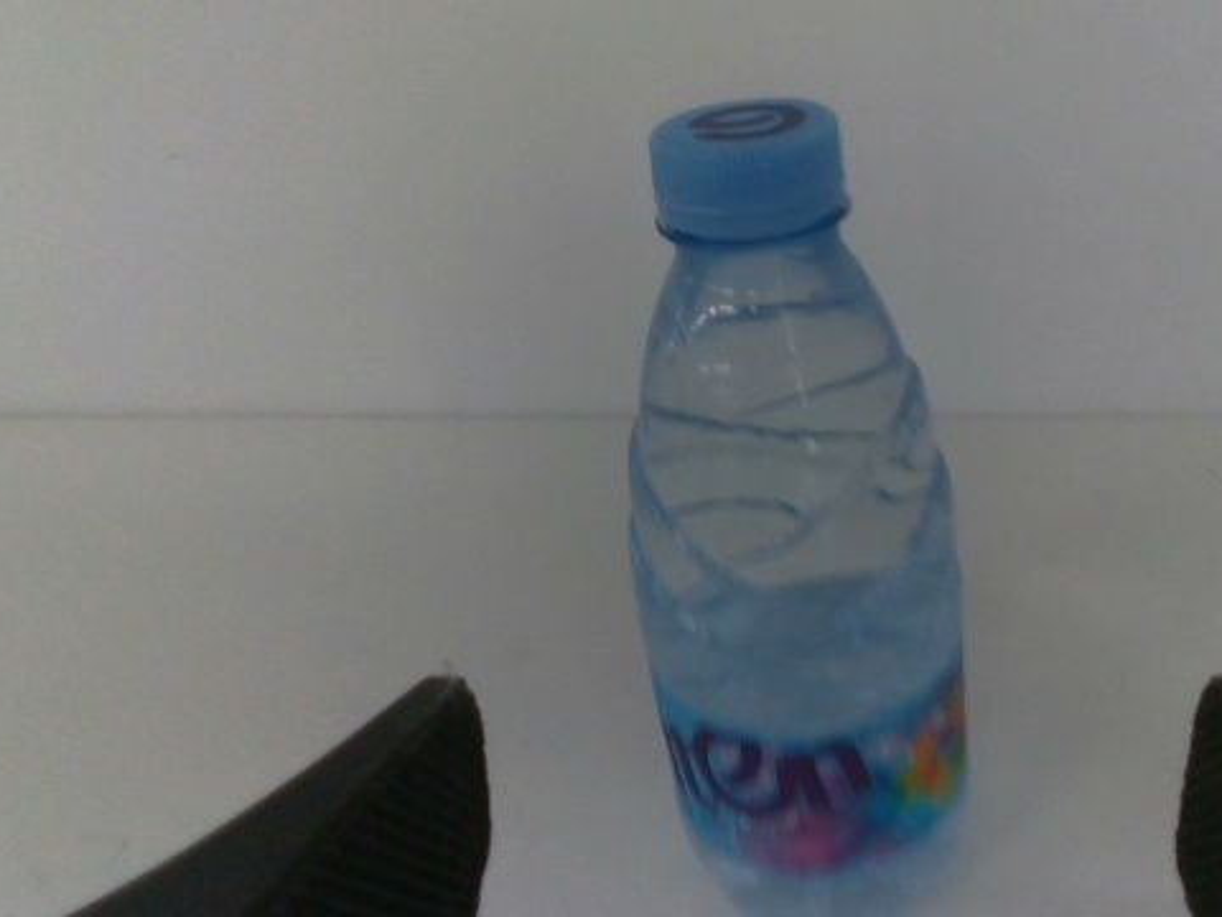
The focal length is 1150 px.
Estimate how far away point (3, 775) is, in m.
0.316
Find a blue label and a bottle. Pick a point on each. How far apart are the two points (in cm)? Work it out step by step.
Blue label: pixel (805, 806), depth ≈ 22.4 cm
Bottle: pixel (793, 518), depth ≈ 20.4 cm
Offset in the image plane ≈ 5.7 cm
Depth offset = 22.4 - 20.4 = 2.0 cm
Distance = sqrt(offset in the image plane^2 + depth offset^2) = sqrt(5.7^2 + 2.0^2) = 6.0 cm
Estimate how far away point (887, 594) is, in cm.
21.3
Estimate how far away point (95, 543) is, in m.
0.420
